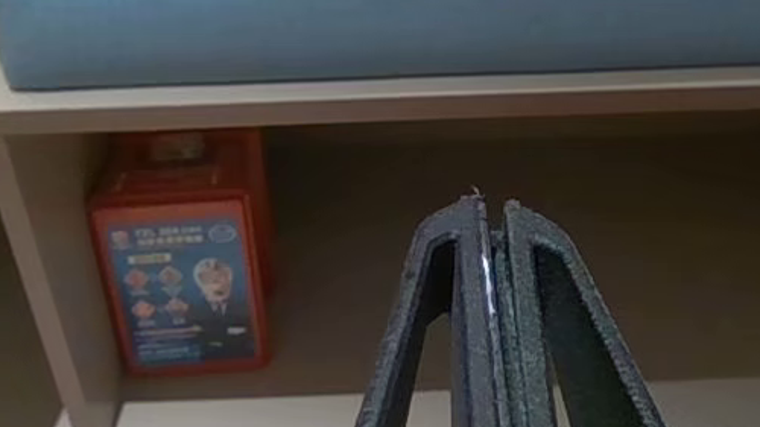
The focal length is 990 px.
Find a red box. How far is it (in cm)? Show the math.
Location: (180, 216)
Endpoints: (99, 257), (265, 249)
Apparent size = √((265 - 99)² + (257 - 249)²) = 166 px
Real size ≈ 13.8 cm
Depth = focal length · real size / apparent size = 990 · 13.8 / 166 = 82.3 cm
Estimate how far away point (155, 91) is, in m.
0.63
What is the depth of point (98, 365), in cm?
82.8
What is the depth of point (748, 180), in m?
1.13
